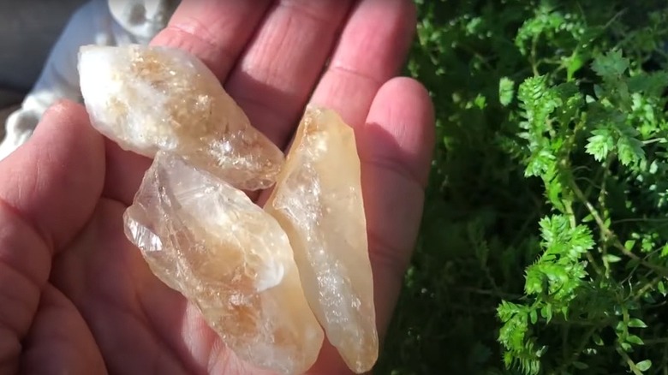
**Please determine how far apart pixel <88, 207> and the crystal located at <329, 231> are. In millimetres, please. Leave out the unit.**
55

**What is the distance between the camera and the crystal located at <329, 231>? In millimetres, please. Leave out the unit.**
280

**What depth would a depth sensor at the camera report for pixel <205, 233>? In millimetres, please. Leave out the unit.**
277

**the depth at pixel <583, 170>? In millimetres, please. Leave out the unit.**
303

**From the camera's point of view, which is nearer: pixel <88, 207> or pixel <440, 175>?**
pixel <88, 207>

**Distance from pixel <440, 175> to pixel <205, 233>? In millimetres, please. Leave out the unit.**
76

